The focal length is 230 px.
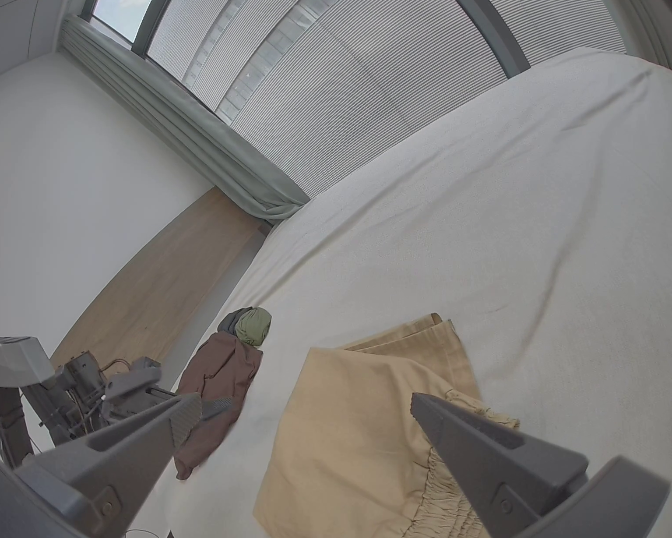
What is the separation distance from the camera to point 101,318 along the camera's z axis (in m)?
0.61

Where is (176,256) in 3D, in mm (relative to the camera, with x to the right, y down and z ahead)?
(-782, -72, 953)

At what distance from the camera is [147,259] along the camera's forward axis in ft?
2.76

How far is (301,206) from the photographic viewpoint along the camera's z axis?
1.37 metres

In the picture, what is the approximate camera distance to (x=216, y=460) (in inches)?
11.70

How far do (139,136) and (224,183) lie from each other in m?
0.68

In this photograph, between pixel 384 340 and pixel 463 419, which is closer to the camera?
pixel 463 419

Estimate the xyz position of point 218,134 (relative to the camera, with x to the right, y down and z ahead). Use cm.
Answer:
(-62.9, -76.1, 105.3)

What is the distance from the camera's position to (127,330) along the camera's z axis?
670mm

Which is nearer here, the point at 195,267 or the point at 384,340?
the point at 384,340

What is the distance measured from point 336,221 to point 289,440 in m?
0.63

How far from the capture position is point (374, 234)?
51.0cm

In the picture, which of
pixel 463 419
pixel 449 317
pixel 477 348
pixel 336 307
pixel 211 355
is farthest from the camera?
pixel 211 355

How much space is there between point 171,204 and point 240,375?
3.645 feet

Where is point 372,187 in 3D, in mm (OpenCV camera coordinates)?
(125, -272, 743)

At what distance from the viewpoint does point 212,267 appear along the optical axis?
3.531 feet

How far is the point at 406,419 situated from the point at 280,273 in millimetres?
628

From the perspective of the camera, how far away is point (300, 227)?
1.00 metres

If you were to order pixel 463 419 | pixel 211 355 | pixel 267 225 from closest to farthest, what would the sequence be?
1. pixel 463 419
2. pixel 211 355
3. pixel 267 225

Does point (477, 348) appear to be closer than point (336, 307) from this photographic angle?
Yes

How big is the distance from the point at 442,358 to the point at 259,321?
0.44m

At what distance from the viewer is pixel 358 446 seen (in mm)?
185

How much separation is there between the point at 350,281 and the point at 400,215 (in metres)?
0.19
